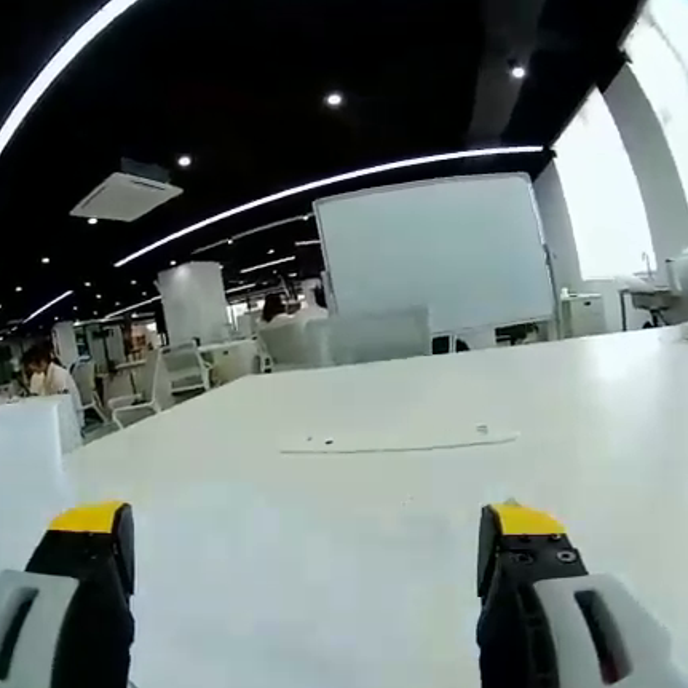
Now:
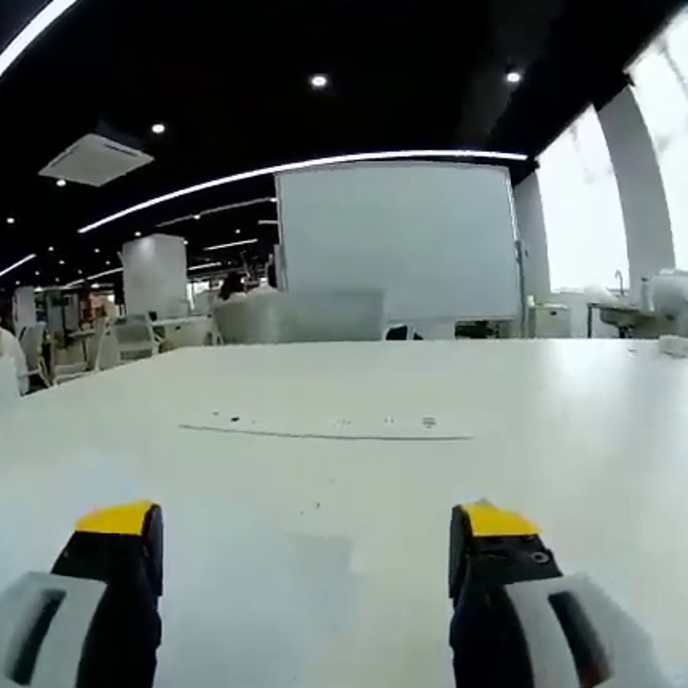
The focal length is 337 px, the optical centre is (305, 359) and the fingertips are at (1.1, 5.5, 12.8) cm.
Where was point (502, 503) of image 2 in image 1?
[529, 503]
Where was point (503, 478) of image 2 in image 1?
[547, 478]
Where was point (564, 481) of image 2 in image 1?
[600, 478]
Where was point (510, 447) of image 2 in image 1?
[549, 443]
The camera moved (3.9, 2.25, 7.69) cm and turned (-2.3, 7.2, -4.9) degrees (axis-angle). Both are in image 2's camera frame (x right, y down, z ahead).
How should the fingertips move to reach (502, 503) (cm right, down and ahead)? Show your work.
In image 1: (529, 503)
Lens distortion: too large to triangulate
Depth ≈ 16.6 cm
Right of the camera ≈ 12.0 cm
Down from the camera ≈ 8.8 cm
Offset = (right, down, depth) - fingertips = (12.0, 8.8, 16.6) - (1.1, 5.5, 12.8) = (10.9, 3.3, 3.8) cm
Between the fingers? no
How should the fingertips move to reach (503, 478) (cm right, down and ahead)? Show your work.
In image 1: (547, 478)
Lens distortion: too large to triangulate
Depth ≈ 19.2 cm
Right of the camera ≈ 13.6 cm
Down from the camera ≈ 8.2 cm
Offset = (right, down, depth) - fingertips = (13.6, 8.2, 19.2) - (1.1, 5.5, 12.8) = (12.5, 2.7, 6.4) cm
Between the fingers? no
